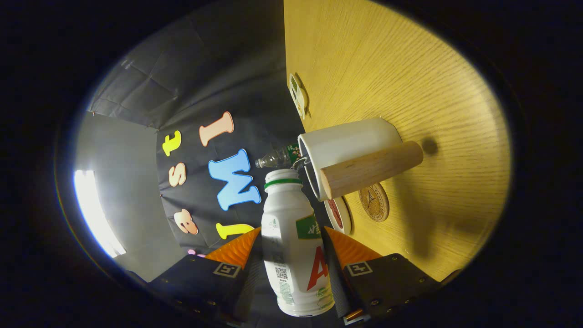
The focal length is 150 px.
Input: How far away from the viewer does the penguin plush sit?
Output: not in this picture
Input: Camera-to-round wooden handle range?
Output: about 73 mm
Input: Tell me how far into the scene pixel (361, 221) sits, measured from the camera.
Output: about 259 mm
